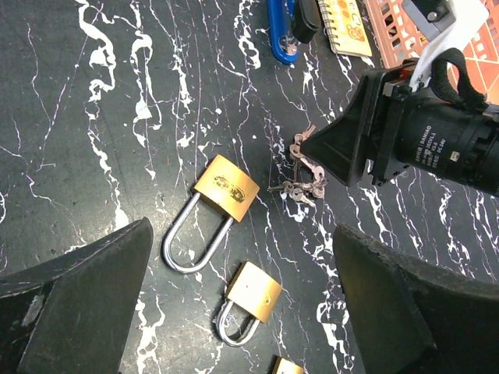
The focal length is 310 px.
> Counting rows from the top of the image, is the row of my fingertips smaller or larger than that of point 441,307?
smaller
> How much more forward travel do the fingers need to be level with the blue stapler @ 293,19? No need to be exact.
around 30 cm
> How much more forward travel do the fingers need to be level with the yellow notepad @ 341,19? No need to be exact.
around 40 cm
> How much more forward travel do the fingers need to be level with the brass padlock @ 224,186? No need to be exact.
around 11 cm
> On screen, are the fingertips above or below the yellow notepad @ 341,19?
below
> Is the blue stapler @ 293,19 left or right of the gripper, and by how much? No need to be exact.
right 6 cm
